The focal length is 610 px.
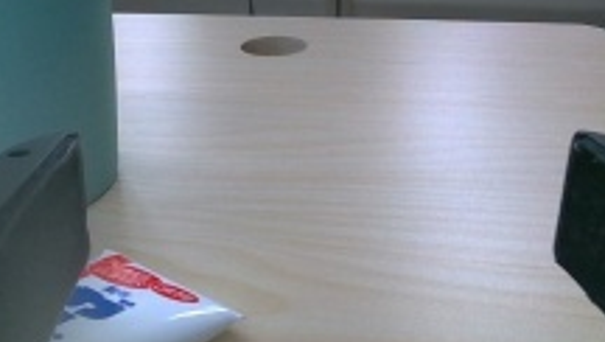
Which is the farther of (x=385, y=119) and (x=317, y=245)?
(x=385, y=119)

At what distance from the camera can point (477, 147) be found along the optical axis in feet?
0.990

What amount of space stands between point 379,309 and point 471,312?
0.096 ft

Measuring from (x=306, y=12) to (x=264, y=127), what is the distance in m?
1.249

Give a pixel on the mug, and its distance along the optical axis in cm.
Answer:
(1, 54), 20.2 cm

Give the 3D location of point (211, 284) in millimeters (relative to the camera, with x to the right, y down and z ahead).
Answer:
(-32, 39, 213)

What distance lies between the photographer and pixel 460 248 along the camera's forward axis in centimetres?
23.1

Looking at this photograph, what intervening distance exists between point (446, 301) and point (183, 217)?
107 mm

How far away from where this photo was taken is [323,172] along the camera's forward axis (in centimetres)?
28.2

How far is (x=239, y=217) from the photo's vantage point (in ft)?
0.818

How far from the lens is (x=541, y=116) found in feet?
1.096

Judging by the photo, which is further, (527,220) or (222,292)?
(527,220)

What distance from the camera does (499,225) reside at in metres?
0.243

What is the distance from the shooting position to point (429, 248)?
23.1 centimetres

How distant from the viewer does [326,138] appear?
0.311 m

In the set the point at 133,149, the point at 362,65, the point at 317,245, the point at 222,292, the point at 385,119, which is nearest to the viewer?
the point at 222,292

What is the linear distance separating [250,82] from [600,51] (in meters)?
0.244

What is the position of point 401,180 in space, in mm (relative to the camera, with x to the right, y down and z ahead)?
(44, 4, 275)
